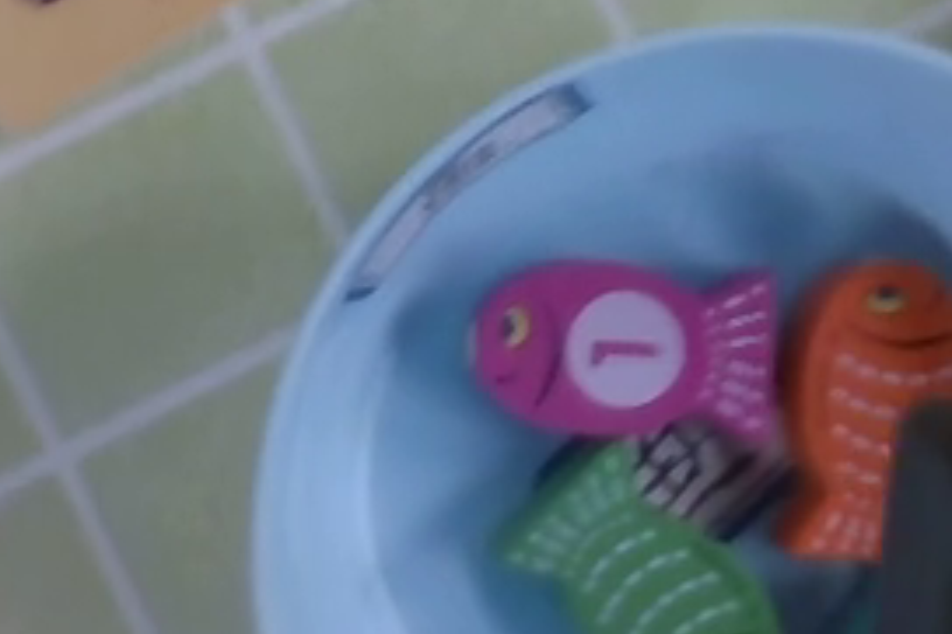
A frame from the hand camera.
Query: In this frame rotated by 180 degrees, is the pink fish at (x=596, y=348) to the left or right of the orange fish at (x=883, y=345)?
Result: right
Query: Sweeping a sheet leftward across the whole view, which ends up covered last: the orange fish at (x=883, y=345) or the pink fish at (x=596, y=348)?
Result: the pink fish
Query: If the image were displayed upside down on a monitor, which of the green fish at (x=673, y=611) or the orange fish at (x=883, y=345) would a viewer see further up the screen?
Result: the green fish
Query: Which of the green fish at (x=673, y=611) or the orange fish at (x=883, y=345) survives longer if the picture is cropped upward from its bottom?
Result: the orange fish
